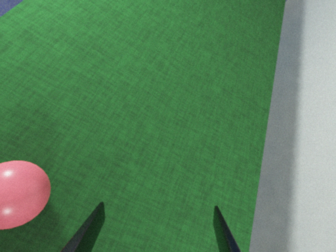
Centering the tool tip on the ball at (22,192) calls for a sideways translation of 130 millimeters left.
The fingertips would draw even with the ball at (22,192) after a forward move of 30 millimeters.
